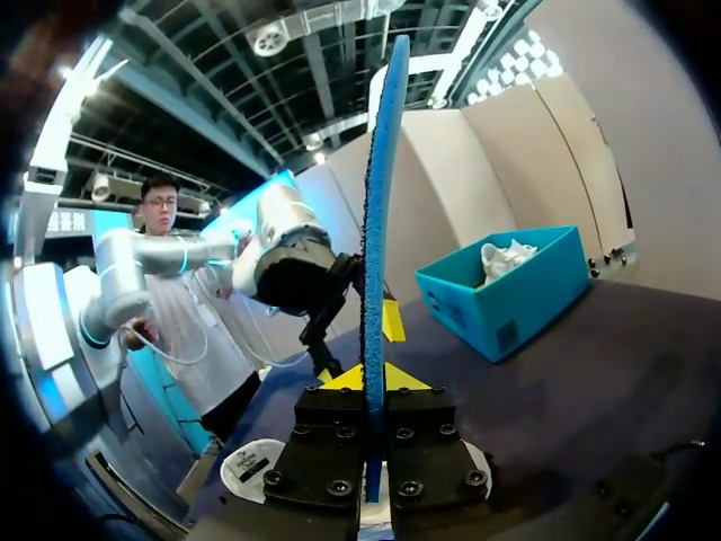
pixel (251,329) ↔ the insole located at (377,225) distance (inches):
94.9
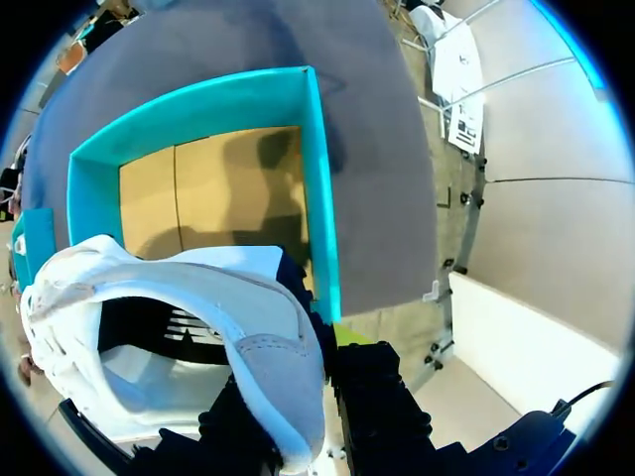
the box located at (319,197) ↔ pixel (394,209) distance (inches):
7.5
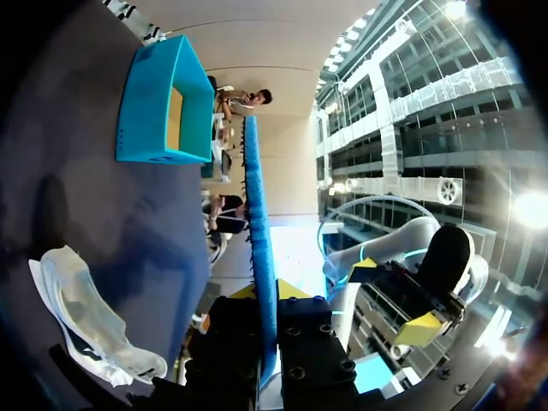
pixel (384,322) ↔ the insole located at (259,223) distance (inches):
223.3
